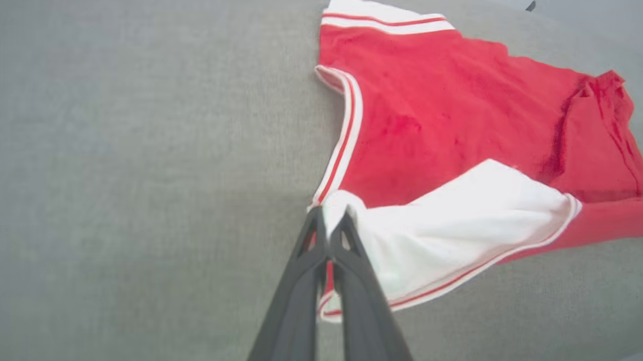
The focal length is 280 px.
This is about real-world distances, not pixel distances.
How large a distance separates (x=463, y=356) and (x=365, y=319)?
207mm

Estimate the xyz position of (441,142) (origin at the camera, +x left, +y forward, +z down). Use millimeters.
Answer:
(-108, 241, -34)

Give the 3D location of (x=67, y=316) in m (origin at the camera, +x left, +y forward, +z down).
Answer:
(0.166, 0.180, 0.089)

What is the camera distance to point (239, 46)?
25.7 centimetres

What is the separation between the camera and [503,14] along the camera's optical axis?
34.5 centimetres

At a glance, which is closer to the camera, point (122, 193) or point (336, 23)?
point (122, 193)

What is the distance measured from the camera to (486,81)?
271mm

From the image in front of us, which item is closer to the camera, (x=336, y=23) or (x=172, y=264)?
(x=172, y=264)

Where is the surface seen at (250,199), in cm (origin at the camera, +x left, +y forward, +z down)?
(5.4, 21.2, 1.4)

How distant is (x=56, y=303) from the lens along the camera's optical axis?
18.1cm

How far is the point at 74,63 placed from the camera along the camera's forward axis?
23.6cm

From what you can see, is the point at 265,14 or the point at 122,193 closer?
the point at 122,193

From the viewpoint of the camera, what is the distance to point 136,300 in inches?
7.42

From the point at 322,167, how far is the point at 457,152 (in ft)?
0.41

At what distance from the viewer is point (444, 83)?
10.58 inches

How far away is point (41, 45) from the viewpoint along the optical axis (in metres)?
0.24

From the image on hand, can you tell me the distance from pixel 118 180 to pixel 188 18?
17.2 cm

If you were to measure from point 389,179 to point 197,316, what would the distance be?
0.556ft

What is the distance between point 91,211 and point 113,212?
16 mm

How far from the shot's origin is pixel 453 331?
210 millimetres
